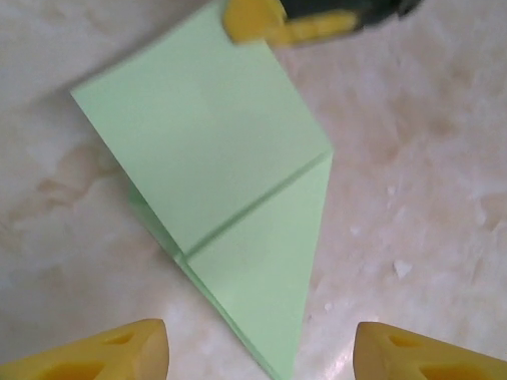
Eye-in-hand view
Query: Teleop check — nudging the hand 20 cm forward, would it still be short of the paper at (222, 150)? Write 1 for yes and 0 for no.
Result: 0
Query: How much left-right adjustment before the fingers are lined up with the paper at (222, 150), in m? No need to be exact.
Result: Close to 0.02 m left.
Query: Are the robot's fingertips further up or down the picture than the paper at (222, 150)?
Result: In the picture, the robot's fingertips appear further down.
